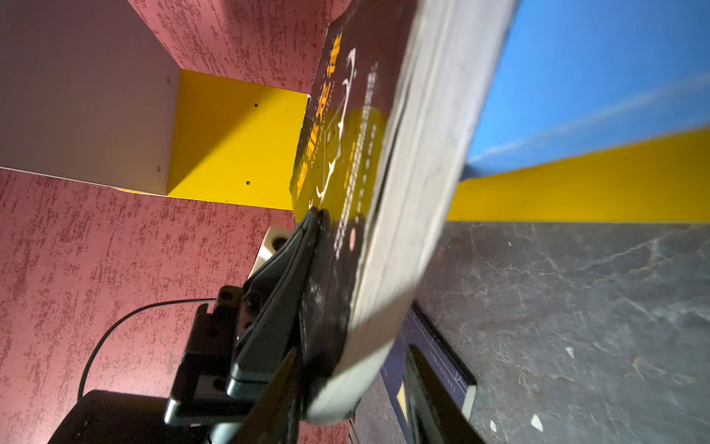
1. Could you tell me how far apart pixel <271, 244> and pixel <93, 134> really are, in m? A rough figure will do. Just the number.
0.23
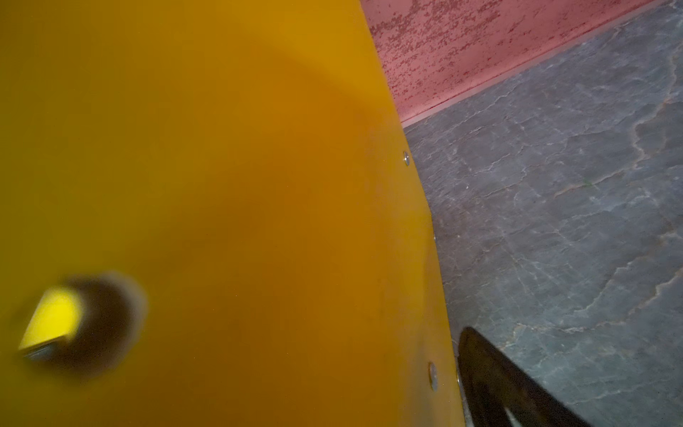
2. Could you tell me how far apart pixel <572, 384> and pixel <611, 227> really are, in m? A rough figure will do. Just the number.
0.13
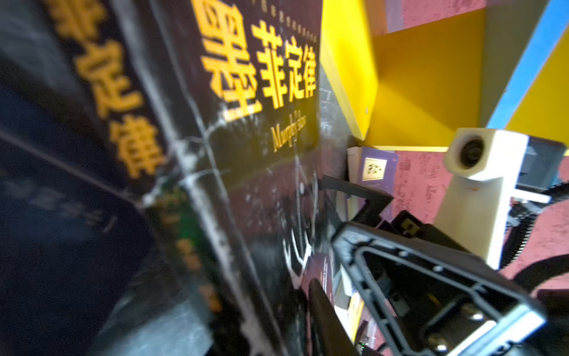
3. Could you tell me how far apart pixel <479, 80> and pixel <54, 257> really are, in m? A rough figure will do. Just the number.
0.38
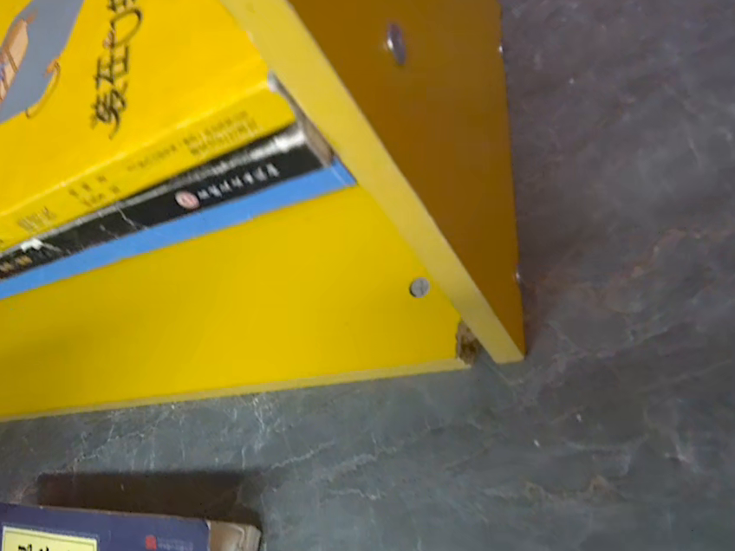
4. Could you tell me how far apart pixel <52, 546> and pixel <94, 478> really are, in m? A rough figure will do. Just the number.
0.05
